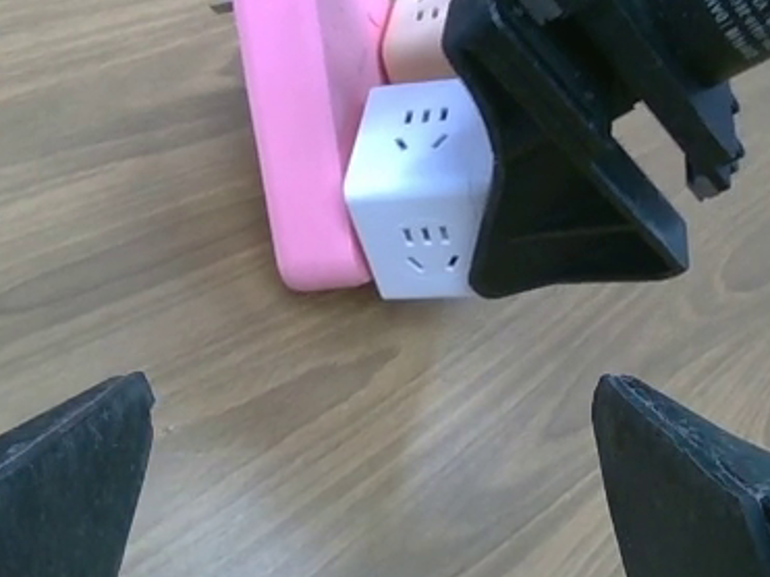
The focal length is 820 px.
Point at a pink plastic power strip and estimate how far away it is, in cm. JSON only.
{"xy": [308, 1], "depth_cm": 26.1}
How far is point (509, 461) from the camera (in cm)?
32.1
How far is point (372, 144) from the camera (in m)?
0.274
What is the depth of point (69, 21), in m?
0.347
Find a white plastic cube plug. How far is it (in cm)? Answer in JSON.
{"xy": [420, 167], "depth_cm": 26.0}
